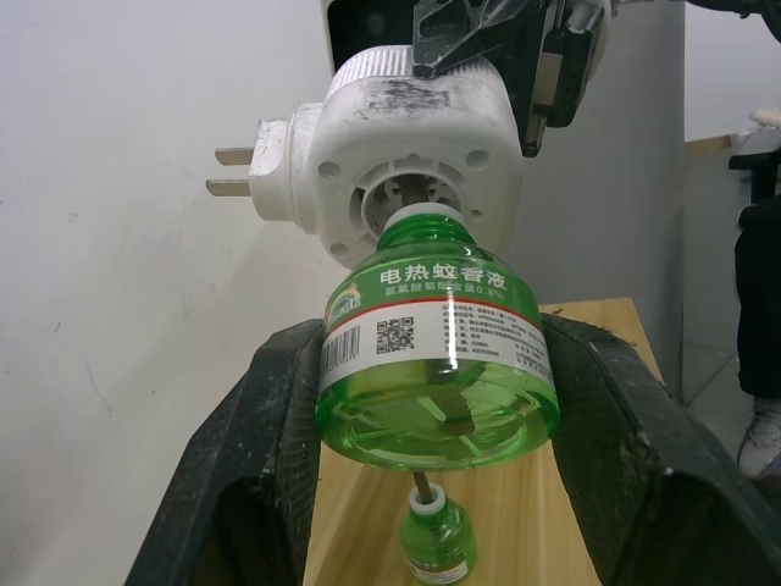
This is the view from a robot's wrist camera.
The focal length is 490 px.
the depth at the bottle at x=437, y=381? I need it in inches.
Roughly 2.7 in.
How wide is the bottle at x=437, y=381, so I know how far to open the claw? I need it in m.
It measures about 0.038 m.
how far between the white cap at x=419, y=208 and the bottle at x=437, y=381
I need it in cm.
Looks like 3.8 cm.
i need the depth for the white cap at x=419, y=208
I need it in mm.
It's about 94 mm away.
